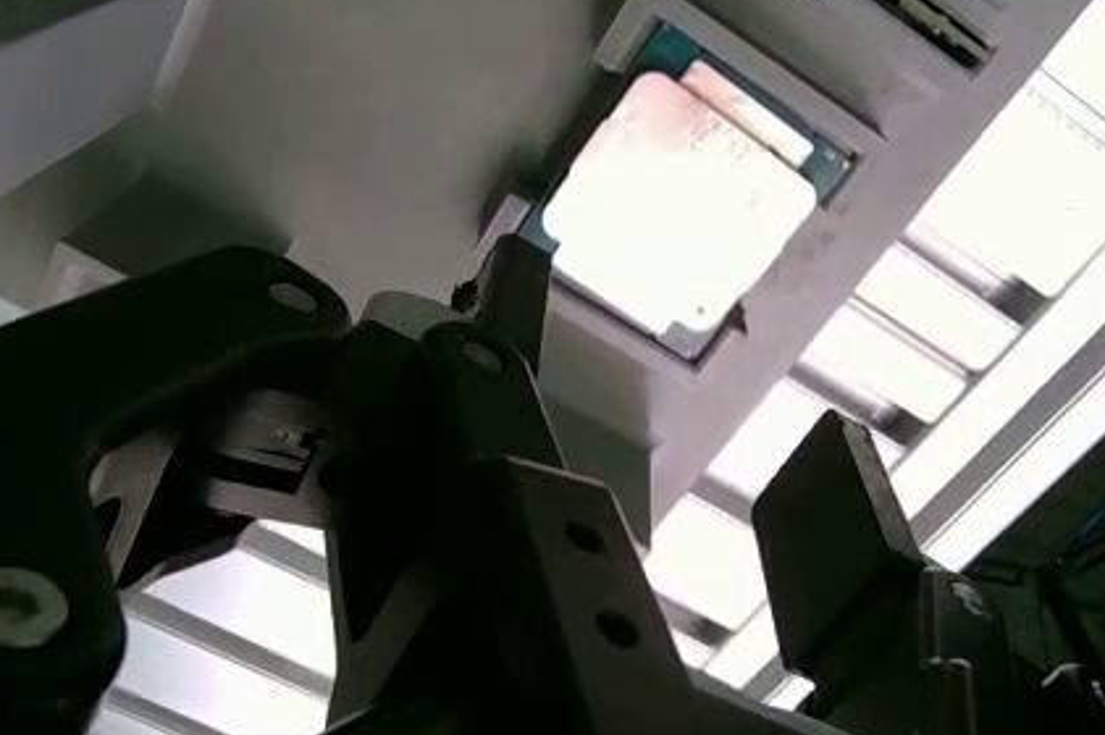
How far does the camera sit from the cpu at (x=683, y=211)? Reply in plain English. The cpu at (x=683, y=211) lies at roughly 202 mm from the camera.
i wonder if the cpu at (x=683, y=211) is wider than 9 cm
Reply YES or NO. NO
